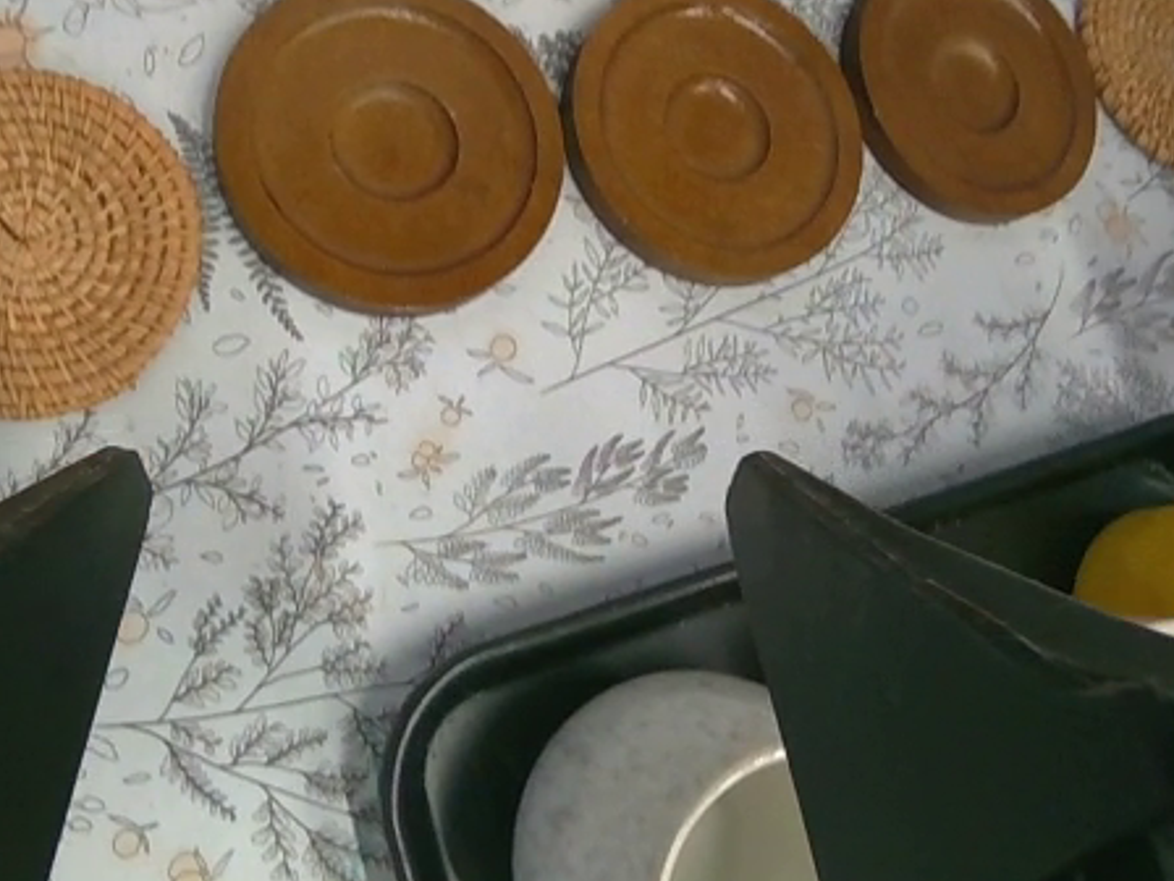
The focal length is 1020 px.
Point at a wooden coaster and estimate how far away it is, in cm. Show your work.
Position in the image: (386, 119)
Opposite edges: (216, 144), (562, 144)
Span in pixels = 562 - 216 = 346 px
Actual span ≈ 10.7 cm
Depth = focal length × actual span / span in pixels = 1020 × 10.7 / 346 = 31.5 cm
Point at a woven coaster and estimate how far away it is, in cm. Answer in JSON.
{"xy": [14, 234], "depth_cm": 27.8}
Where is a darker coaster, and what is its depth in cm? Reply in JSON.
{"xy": [963, 58], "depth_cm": 38.7}
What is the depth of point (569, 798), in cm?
24.3
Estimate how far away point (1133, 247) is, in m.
0.401
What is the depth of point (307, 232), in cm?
29.8
